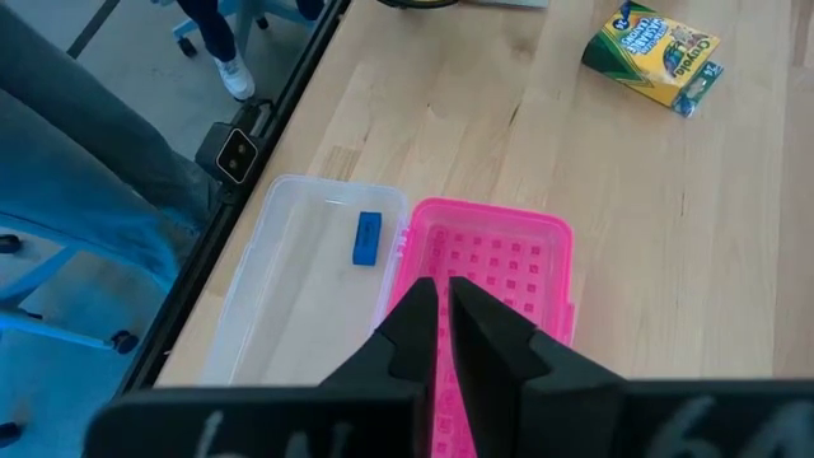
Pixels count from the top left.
Query: Along the gripper's pointing direction, how far is the fingertip plane from the tiny blue eraser at (369, 229)? Reply in plain English.
Result: Around 10.2 inches to go.
Query: Is the gripper going to be short of the green-yellow crayon box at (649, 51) even after moving 20 inches in the direction it points?
Result: No
Query: how much sideways and how much vertical for the gripper to target the green-yellow crayon box
Reply in plain English.
Result: Slide 8.8 inches right and 3.0 inches up.
Query: Which direction and how far sideways to align the fingertips with the tiny blue eraser at (369, 229)? Reply in plain English.
Result: Roughly 1.7 inches left.
